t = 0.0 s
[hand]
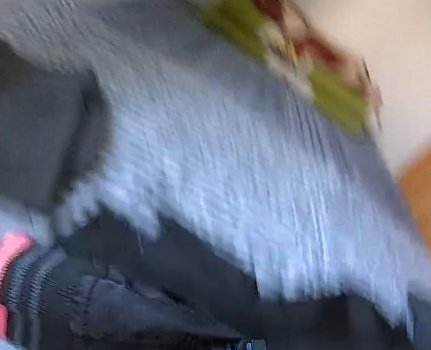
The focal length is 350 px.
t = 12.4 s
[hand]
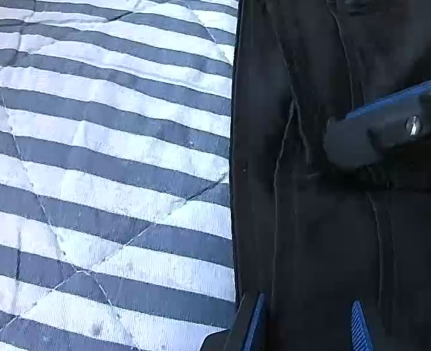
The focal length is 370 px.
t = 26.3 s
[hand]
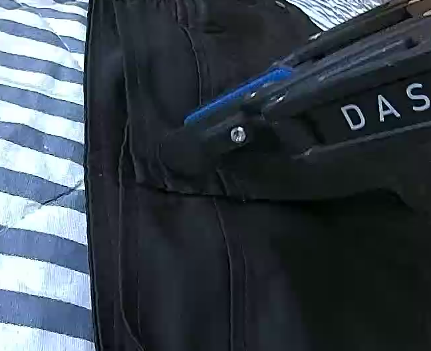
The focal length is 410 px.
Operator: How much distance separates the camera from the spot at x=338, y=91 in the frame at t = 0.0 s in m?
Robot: 1.49
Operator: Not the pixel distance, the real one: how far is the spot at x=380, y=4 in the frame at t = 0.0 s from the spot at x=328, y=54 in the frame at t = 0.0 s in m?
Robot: 0.64
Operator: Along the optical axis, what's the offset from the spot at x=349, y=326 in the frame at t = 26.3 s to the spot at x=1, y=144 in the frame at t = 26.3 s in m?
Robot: -0.04
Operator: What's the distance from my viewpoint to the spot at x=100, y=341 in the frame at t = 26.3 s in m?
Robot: 0.11
